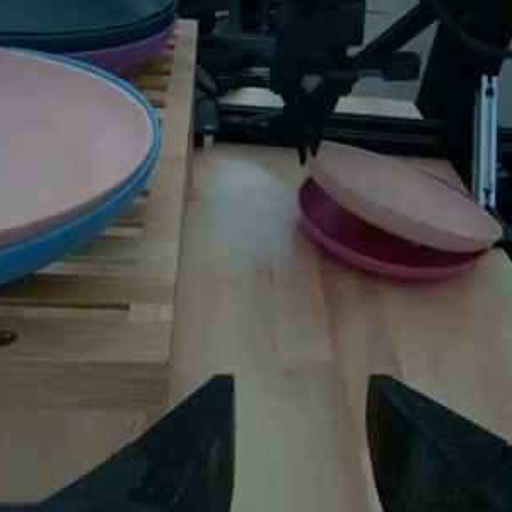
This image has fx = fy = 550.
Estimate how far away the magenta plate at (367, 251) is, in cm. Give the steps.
Real size ~ 16.0 cm
Edges: (298, 209), (456, 274)
Size in pixels = sqrt((456 - 298)**2 + (274 - 209)**2) = 171 px
Distance from the camera = focal length * real size / size in pixels = 550 * 16.0 / 171 = 51.5 cm
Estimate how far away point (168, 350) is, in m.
0.19
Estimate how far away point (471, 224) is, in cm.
52.2
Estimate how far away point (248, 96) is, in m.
0.73
